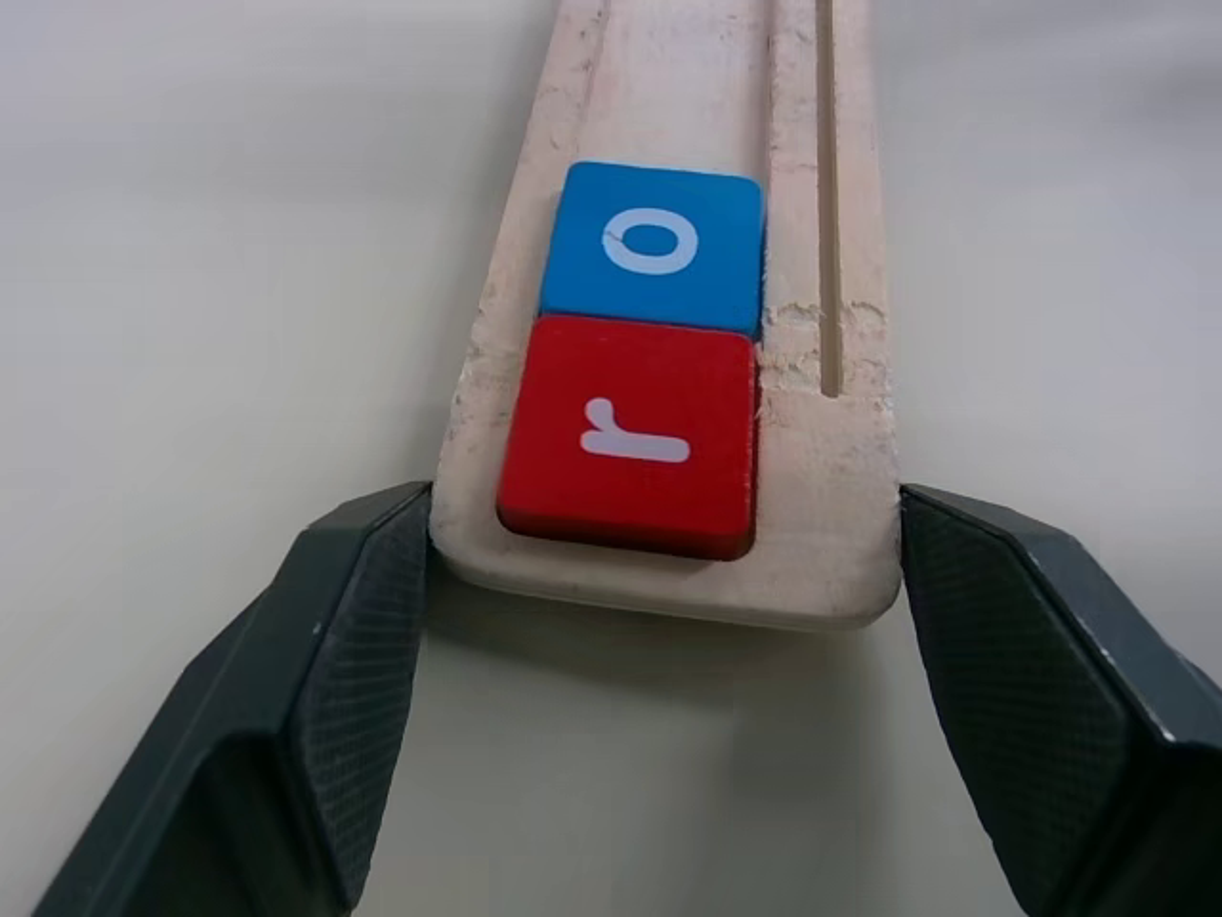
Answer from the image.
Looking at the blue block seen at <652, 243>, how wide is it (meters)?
0.030
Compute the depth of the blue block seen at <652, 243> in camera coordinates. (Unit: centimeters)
10.7
